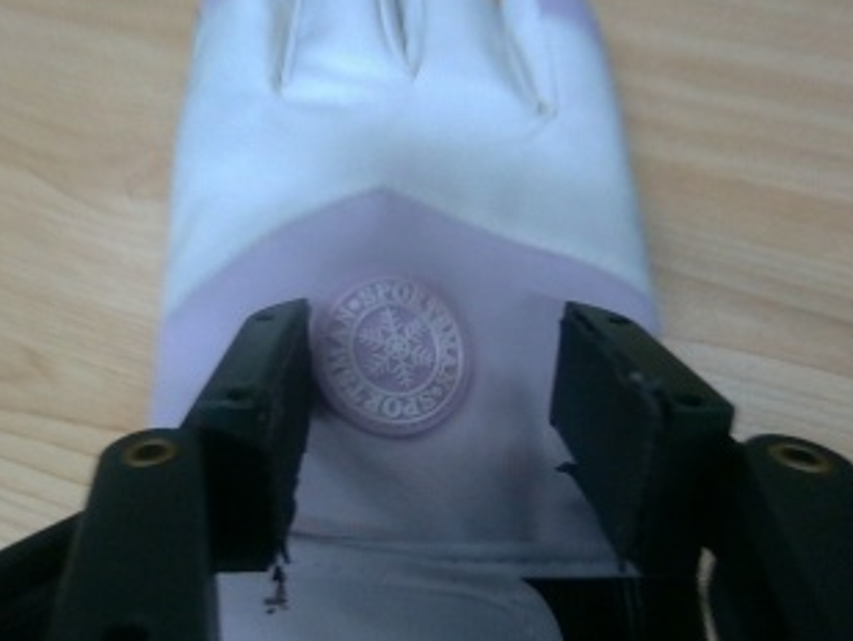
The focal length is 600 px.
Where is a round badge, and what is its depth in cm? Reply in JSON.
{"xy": [390, 341], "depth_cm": 10.2}
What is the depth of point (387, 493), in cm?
9.8
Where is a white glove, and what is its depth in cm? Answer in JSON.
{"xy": [407, 192], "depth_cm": 11.3}
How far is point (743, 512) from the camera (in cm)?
6.2
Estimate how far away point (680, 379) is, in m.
0.073
